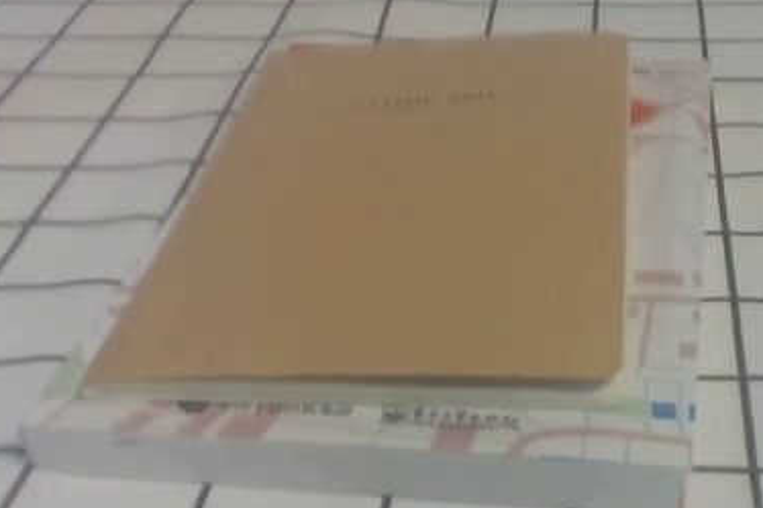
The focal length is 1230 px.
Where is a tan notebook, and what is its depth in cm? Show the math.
Pixel: (407, 215)
Opposite edges: (174, 228), (623, 206)
Span in the image = √((623 − 174)² + (228 − 206)²) = 450 px
True span ≈ 13.9 cm
Depth = focal length × true span ÷ span in the image = 1230 × 13.9 ÷ 450 = 38.0 cm
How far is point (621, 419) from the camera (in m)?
0.320
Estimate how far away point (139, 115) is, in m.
0.493
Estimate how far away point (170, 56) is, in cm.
53.7
